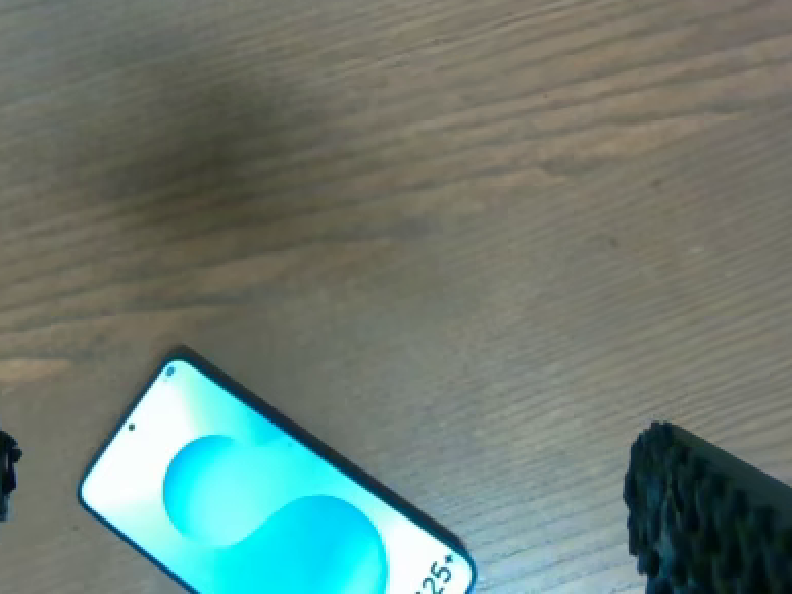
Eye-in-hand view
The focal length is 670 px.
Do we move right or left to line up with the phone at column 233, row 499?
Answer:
Left, judging by the image.
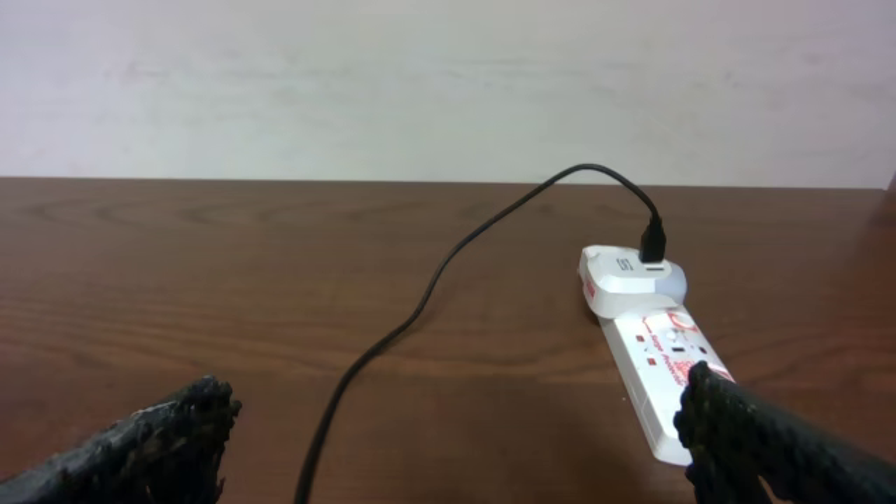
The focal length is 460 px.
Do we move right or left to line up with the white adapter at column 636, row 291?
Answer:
Right, judging by the image.
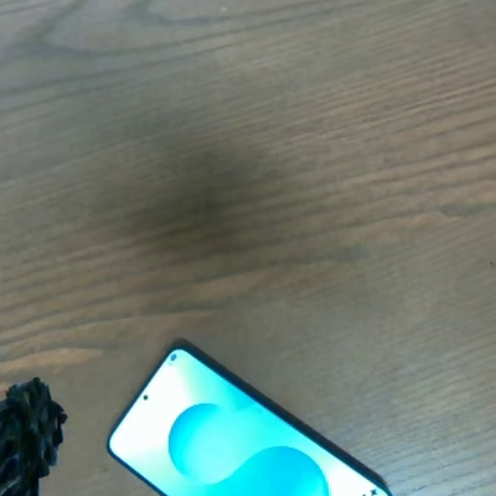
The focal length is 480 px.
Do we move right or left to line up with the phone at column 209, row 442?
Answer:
Left, judging by the image.
